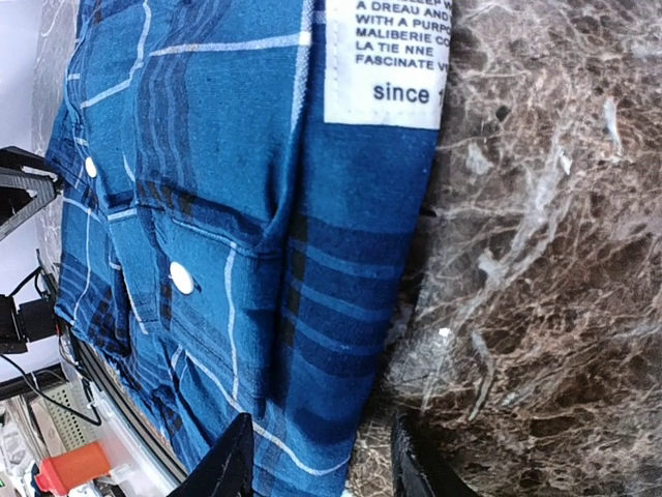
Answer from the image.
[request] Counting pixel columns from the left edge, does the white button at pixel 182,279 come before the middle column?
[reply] yes
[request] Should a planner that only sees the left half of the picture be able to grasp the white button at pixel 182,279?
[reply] yes
